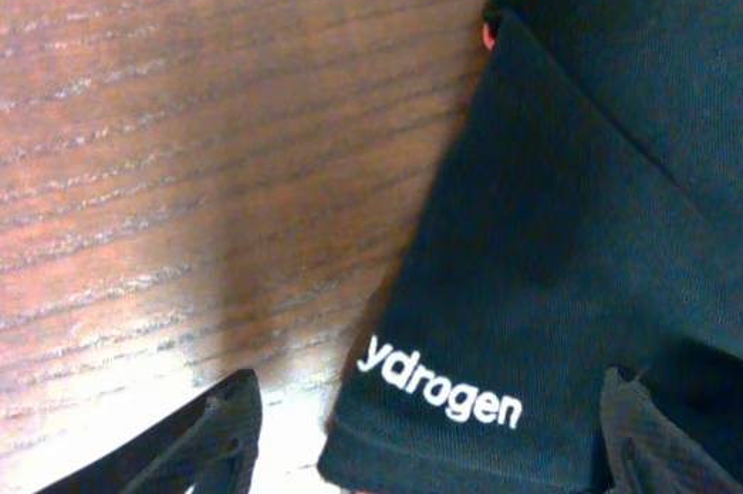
1. In the photo, is the tiny white logo further right or further left than the black garment near (651, 240)?
A) left
B) right
A) left
2. To reach the tiny white logo, does the gripper need to move down or up in the image?
A) up
B) down
B) down
3. Which way in the image, up or down, should the robot move the tiny white logo to put it at the black garment near (651, 240)?
A) down
B) up
B) up
4. Would 0.7 inches of travel straight ahead put the fingertips further forward than the black garment near (651, 240)?
A) No
B) Yes
A) No
